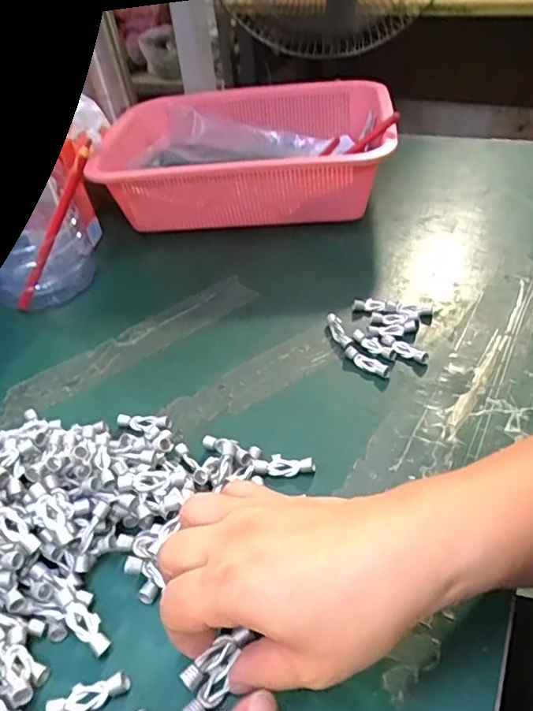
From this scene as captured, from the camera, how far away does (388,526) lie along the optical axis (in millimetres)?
222

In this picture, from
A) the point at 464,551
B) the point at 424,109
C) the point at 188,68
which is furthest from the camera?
the point at 424,109

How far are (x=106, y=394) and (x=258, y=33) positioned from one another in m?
0.659

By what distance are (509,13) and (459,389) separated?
3.493 feet

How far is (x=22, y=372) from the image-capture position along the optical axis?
1.507 ft

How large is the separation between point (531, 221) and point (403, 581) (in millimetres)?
453

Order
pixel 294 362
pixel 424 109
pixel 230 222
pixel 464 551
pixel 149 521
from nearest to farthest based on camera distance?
pixel 464 551 < pixel 149 521 < pixel 294 362 < pixel 230 222 < pixel 424 109

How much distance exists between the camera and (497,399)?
0.375 metres

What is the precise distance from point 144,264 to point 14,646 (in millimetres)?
371

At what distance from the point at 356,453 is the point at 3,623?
215 millimetres

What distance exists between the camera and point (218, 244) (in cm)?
57.3

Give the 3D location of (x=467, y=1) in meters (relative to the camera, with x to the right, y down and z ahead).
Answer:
(0.404, -0.714, 1.131)

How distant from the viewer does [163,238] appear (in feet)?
1.927

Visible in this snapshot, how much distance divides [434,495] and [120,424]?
0.757ft

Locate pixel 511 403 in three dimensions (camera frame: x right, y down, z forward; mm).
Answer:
(162, 32, 372)

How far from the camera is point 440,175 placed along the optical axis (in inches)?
24.79

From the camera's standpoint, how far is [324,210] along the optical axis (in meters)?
0.543

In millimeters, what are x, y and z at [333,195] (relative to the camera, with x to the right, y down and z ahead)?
(63, -149, 525)

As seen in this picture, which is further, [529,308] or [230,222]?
[230,222]

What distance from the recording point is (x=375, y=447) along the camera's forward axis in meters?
0.357

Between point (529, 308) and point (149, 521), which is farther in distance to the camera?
point (529, 308)

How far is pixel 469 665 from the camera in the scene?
0.258 m
